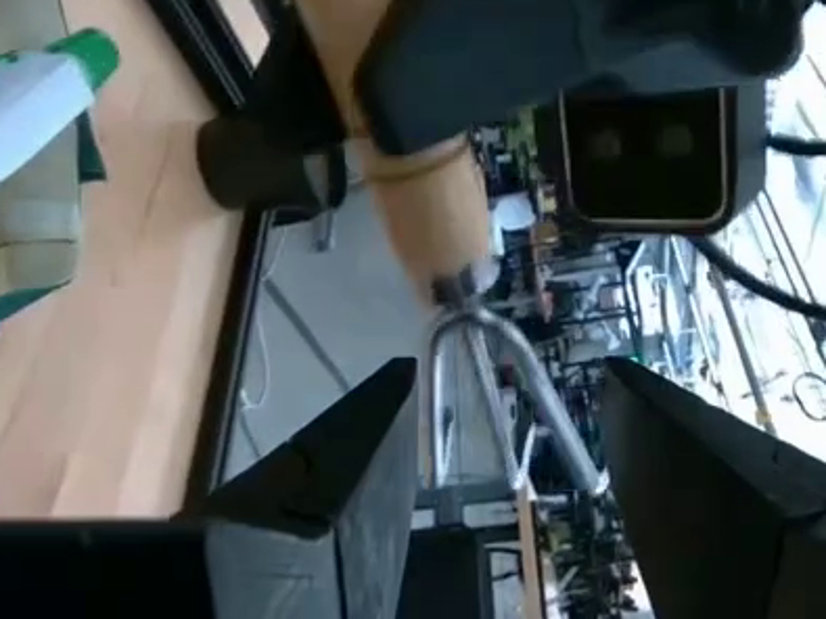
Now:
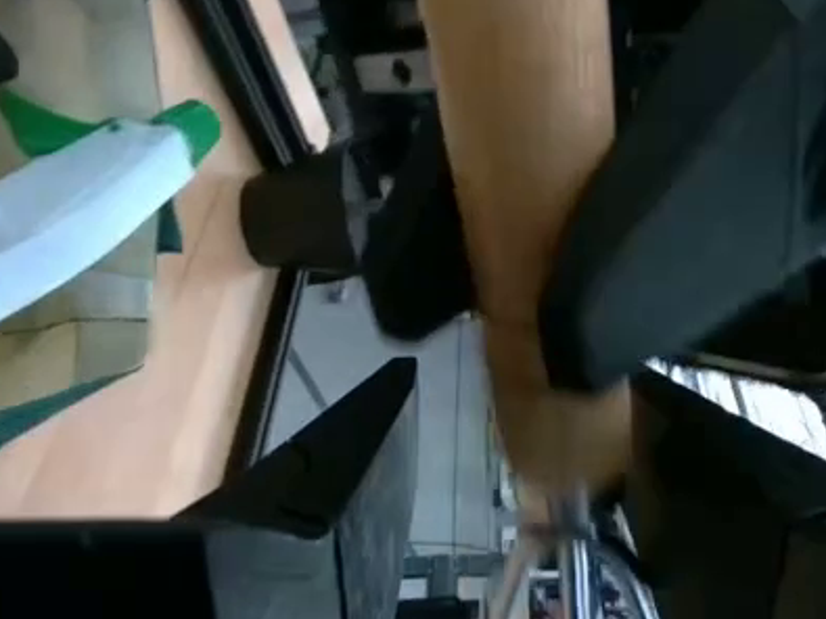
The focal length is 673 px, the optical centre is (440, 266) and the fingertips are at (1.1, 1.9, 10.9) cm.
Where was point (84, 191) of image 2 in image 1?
out of view
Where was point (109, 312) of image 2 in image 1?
[38, 235]
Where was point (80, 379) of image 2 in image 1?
[12, 291]
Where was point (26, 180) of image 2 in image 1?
out of view
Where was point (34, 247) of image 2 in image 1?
out of view
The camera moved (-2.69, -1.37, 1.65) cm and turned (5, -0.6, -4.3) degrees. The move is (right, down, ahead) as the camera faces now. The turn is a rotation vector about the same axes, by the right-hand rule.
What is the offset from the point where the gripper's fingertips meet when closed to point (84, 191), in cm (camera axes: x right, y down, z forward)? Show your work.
In image 1: out of view, so can't triangulate
Estimated depth ≈ 15.0 cm
Right of the camera = (x - centre x) × depth / focal length = (84 - 440) × 15.0 / 673 = -7.9 cm
Down from the camera = (y - centre y) × depth / focal length = (191 - 266) × 15.0 / 673 = -1.7 cm
Offset = (right, down, depth) - fingertips = (-7.9, -1.7, 15.0) - (1.1, 1.9, 10.9) = (-9.0, -3.6, 4.1) cm
Between the fingers? no
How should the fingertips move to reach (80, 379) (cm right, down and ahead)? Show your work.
In image 1: (12, 291)
Lens distortion: small
Without the rotation = (12, 291) rotated by (-5, 0.6, 4.3) degrees = (17, 318)
Parallax in x = 17 - 80 = -63 px
Pixels from centre = 17 - 440 = -423 px
Depth = (focal length × move right - pixels from centre × move ahead) / parallax = (673 × (-2.69) - (-423) × 1.65) / (-63) = (-1810.37 - (-697.95)) / (-63) = -1112.42 / (-63) = 17.7 cm
Right of the camera = (x - centre x) × depth / focal length = (80 - 440) × 17.7 / 673 = -9.5 cm
Down from the camera = (y - centre y) × depth / focal length = (379 - 266) × 17.7 / 673 = 3.0 cm
Offset = (right, down, depth) - fingertips = (-9.5, 3.0, 17.7) - (1.1, 1.9, 10.9) = (-10.6, 1.1, 6.8) cm
Between the fingers? no
